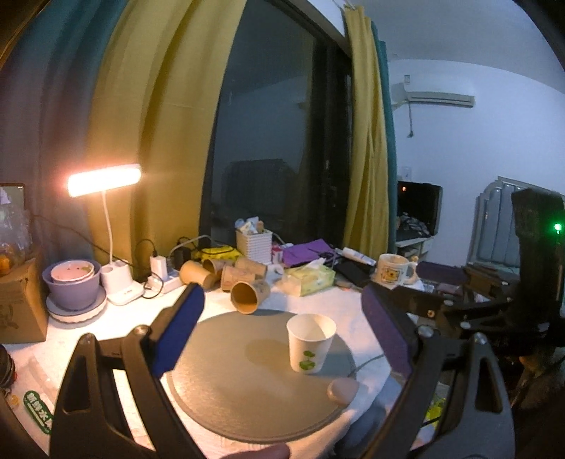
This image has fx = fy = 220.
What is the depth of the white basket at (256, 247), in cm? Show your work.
Actual span ~ 11.7 cm
Edge pixels: (237, 248), (271, 246)
Span in pixels = sqrt((271 - 237)**2 + (248 - 246)**2) = 34 px
Distance = focal length * actual span / span in pixels = 220 * 11.7 / 34 = 75.7 cm
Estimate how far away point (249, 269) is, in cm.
58.7
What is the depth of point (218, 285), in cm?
57.4
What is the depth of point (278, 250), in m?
0.755
